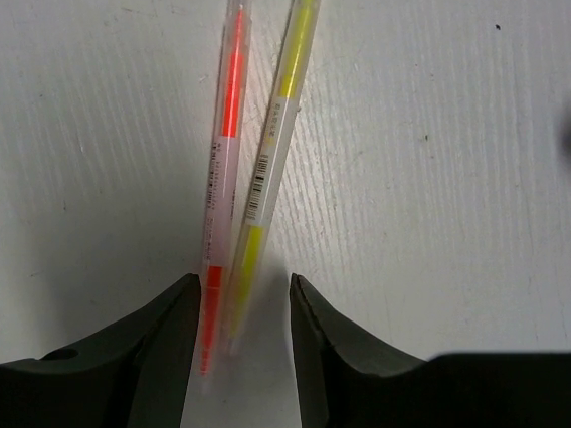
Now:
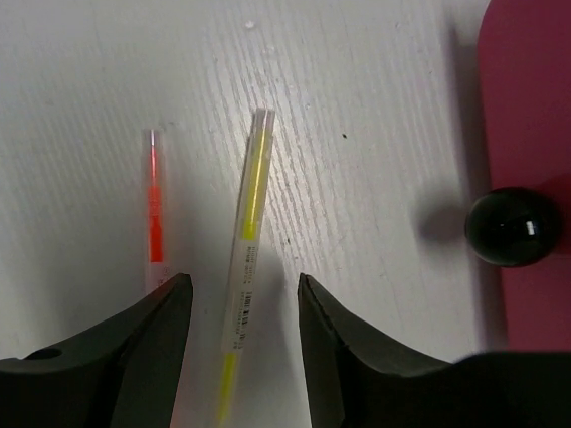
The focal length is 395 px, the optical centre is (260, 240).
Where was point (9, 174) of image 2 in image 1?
[146, 33]
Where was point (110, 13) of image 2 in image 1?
out of view
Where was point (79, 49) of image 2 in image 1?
out of view
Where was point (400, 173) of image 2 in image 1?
[551, 75]
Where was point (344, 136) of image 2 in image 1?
[498, 27]
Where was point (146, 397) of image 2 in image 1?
on the gripper
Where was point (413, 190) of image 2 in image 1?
[562, 95]
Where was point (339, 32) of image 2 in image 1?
out of view
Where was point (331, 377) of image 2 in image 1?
on the gripper
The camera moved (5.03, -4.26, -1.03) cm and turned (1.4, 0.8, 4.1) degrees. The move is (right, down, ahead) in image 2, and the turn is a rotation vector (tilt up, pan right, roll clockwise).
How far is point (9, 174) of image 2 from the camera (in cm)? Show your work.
Same point in image 1: (146, 33)
Lens distortion: small
Corrected for the turn = (146, 33) rotated by (-1.4, -0.8, -4.1) degrees = (127, 53)
Shift in y = 53 − 174 = -121 px
Pixels from centre = 53 − 240 = -187 px
Depth = (focal length × move down − pixels from centre × move ahead) / shift = (395 × (-4.26) − (-187) × (-1.03)) / (-121) = (-1682.7 − 192.61) / (-121) = -1875.31 / (-121) = 15.5 cm
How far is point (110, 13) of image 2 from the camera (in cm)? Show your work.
Same point in image 1: out of view, so can't triangulate
Depth ≈ 15.1 cm
